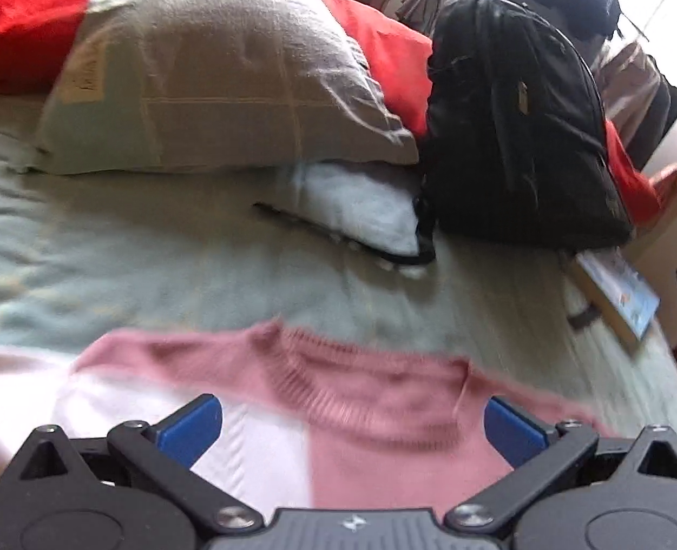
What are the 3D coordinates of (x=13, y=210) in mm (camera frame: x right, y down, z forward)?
(-313, -69, 290)

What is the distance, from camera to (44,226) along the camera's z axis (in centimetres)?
29.6

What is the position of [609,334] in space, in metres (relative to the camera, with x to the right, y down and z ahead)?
(0.436, 0.089, 0.539)

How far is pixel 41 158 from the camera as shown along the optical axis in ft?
1.10

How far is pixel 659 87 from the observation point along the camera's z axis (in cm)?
126.4

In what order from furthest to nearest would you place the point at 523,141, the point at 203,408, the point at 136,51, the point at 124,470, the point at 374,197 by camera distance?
the point at 374,197
the point at 523,141
the point at 136,51
the point at 203,408
the point at 124,470

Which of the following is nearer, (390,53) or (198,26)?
(198,26)

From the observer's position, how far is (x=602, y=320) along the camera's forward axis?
559 mm

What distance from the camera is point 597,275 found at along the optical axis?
23.89 inches

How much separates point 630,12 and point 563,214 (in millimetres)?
2656

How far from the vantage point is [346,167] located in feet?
1.76

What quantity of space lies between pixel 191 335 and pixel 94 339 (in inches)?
2.95

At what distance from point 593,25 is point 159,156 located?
169.9 cm

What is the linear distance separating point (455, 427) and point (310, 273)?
19.1 centimetres

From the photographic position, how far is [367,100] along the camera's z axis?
453 mm

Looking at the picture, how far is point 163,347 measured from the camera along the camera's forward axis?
0.26 metres

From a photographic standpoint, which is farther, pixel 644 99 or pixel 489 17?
pixel 644 99

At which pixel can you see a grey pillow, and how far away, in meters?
(218, 64), 0.381 meters
